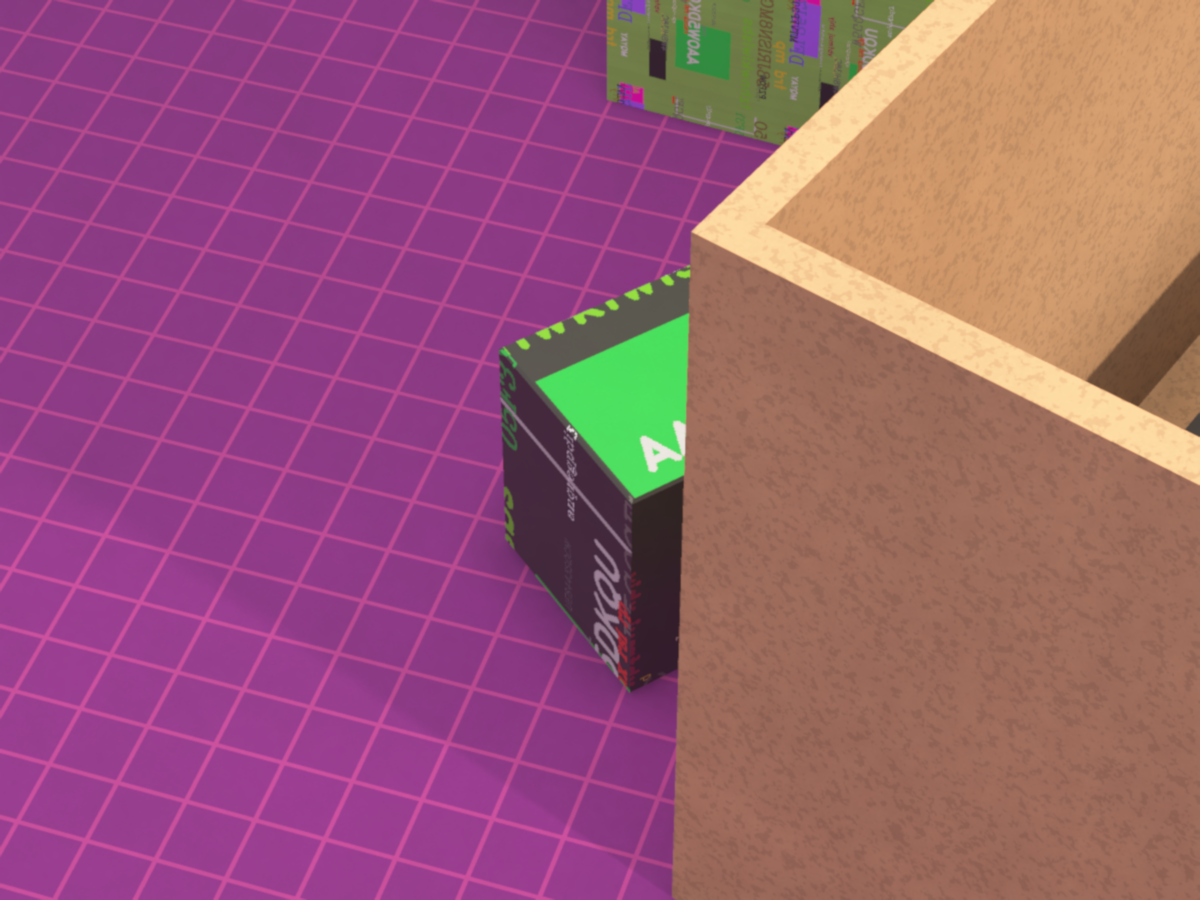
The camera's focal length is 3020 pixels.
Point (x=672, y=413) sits 0.740 m from the camera.
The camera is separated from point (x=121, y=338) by 0.862 m.
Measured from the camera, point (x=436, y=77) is 0.941 m away.
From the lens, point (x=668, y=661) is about 0.774 m away.
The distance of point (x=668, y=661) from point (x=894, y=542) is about 0.191 m.
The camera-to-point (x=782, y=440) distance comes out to 0.593 m.
